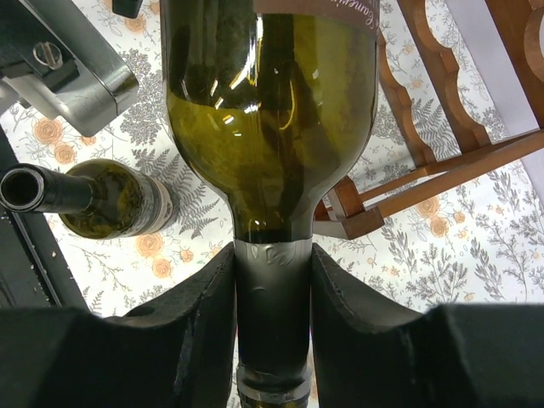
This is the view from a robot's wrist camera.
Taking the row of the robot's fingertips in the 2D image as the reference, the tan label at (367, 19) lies above it.
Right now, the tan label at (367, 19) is 96 millimetres from the gripper tips.
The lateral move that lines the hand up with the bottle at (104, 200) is 136 millimetres to the left.
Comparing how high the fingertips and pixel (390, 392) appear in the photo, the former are higher.
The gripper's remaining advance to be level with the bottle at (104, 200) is 97 millimetres.
